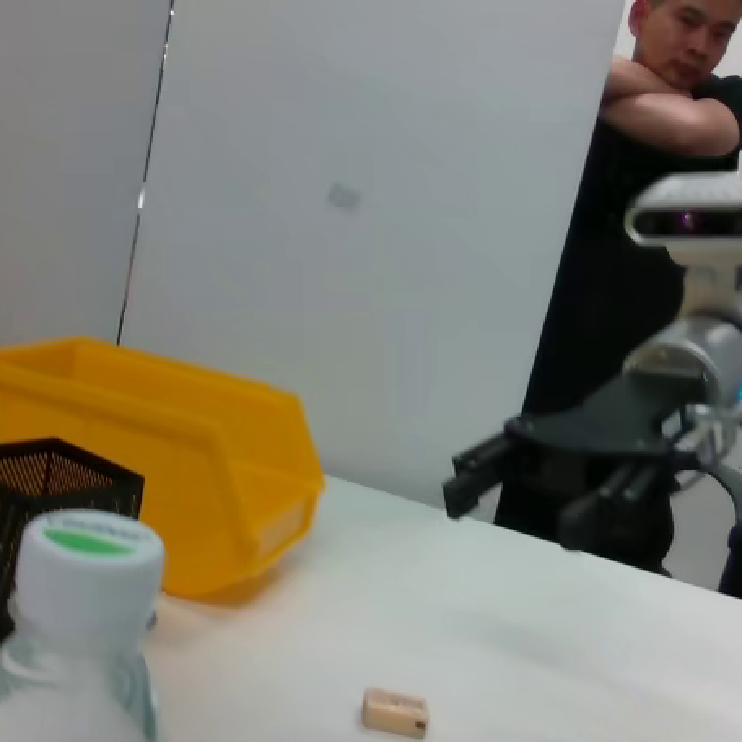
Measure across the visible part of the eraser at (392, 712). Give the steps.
True size ≈ 3.3 cm
Opposite edges: (361, 706), (426, 720)
Size in pixels = √((426 − 361)² + (720 − 706)²) = 66 px
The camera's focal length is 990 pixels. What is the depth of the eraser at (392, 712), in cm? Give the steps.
Depth = focal length × true size / size in pixels = 990 × 3.3 / 66 = 49.5 cm
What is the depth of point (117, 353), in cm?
72.8
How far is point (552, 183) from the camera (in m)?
0.860
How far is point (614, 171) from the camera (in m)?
1.690
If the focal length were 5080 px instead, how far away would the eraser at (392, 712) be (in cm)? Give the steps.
Depth = focal length × true size / size in pixels = 5080 × 3.3 / 66 = 254.0 cm
